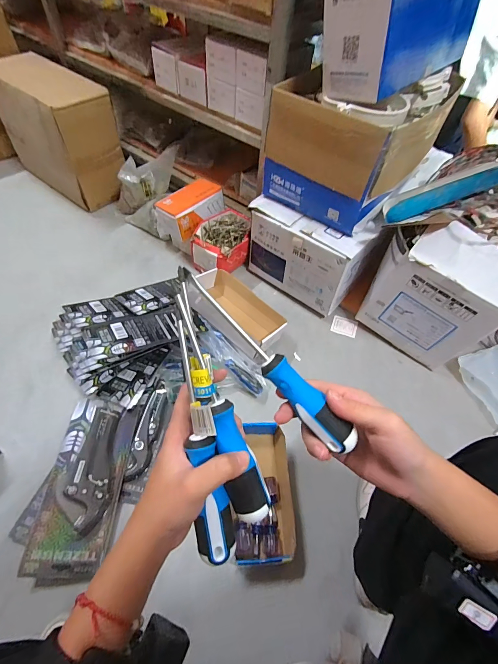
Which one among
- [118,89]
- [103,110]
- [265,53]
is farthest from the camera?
[118,89]

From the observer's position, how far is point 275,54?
2.093ft

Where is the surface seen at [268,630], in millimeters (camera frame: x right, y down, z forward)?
(33, 499, 530)

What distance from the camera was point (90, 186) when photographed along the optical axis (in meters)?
1.038

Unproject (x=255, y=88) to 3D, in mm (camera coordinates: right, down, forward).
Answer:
(15, -555, 721)

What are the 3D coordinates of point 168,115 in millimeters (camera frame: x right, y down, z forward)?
(-270, -729, 1066)

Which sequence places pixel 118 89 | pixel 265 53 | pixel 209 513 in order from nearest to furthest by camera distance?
pixel 209 513 < pixel 265 53 < pixel 118 89

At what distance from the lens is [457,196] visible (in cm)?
65.8

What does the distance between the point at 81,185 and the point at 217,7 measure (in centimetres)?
62.9

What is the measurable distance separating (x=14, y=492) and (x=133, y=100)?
116.7 centimetres

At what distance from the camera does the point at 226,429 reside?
0.236 metres

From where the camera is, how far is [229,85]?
75.5 centimetres

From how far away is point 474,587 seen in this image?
0.240 m

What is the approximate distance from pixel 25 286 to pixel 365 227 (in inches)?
35.40

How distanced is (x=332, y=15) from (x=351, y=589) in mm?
997

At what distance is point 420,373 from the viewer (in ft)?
2.711

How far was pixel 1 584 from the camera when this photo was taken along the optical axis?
52.9 centimetres

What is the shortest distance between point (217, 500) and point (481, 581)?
21.0cm

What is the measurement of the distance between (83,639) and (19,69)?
4.108 ft

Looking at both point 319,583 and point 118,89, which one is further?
point 118,89

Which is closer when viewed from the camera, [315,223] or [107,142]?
[315,223]

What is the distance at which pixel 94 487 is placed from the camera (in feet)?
1.924

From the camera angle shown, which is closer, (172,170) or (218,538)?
(218,538)
